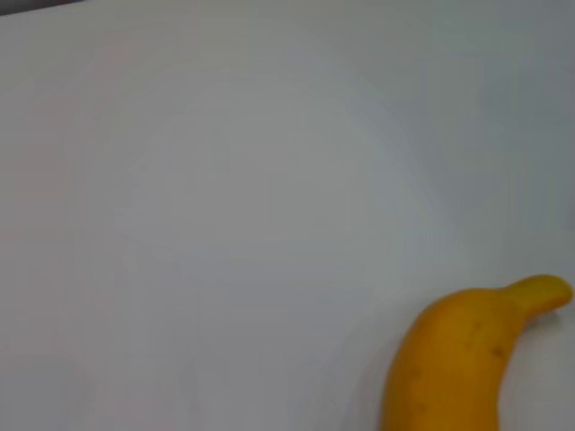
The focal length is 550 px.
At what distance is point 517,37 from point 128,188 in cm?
28.5

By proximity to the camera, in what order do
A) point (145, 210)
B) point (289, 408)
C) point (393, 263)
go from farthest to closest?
point (145, 210), point (393, 263), point (289, 408)

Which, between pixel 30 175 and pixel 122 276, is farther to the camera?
pixel 30 175

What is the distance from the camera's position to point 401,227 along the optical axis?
0.273m

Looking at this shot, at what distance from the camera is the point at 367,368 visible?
0.221m

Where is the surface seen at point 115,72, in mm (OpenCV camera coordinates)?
(-118, -104, 393)

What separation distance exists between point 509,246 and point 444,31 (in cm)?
20.3

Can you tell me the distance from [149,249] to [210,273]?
0.118 ft

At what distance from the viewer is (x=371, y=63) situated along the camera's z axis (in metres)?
0.378

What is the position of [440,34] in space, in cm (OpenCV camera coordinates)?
(11.4, -13.2, 39.6)

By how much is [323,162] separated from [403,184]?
0.047 meters

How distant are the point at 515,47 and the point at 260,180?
0.689 feet

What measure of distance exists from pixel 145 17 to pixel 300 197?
0.245 m

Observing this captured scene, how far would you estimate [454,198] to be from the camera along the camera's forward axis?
0.285 meters

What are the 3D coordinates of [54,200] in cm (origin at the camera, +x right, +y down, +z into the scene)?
(-12.7, -1.0, 30.8)

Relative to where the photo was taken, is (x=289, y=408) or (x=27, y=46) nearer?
(x=289, y=408)

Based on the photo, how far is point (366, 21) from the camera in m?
0.416

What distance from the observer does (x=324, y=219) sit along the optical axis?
0.923ft

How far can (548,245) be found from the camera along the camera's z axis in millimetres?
260

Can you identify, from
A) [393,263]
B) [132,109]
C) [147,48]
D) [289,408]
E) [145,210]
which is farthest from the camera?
[147,48]

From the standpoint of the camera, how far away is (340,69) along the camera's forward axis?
377 mm

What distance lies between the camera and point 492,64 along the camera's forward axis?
1.204 feet

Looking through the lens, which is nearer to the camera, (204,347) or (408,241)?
(204,347)
